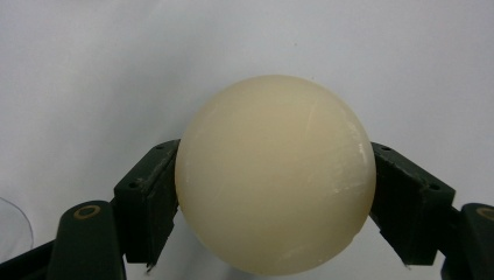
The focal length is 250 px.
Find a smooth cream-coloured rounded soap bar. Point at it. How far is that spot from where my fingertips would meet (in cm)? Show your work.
Where the fingertips would meet: at (268, 156), depth ≈ 11.4 cm
Smooth cream-coloured rounded soap bar: at (275, 173), depth ≈ 7.3 cm
Forward = object depth - fingertip depth = 7.3 - 11.4 = -4.1 cm
Right of the fingertips ≈ -0.1 cm
Down from the fingertips ≈ 0.2 cm
Straight-line distance = √(forward² + right² + down²) = √((-4.1)² + (-0.1)² + 0.2²) = 4.1 cm
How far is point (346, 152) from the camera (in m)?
0.075
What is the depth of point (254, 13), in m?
0.146
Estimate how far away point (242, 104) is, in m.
0.077
